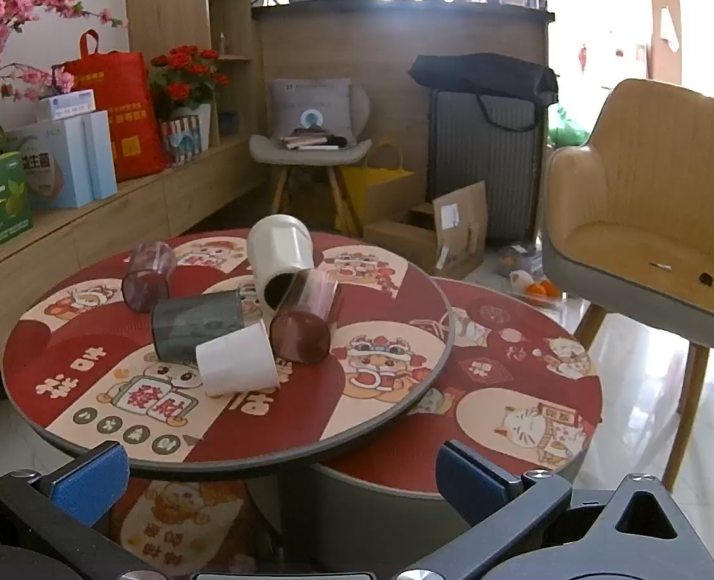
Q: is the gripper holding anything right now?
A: no, the gripper is open and isn't holding anything.
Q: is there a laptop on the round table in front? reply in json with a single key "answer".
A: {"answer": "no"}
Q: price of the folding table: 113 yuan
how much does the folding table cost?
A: the folding table costs 113 yuan.
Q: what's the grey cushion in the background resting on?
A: the grey cushion is resting on a chair with wooden legs.
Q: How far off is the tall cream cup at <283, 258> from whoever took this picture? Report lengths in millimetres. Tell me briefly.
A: Approximately 529 mm.
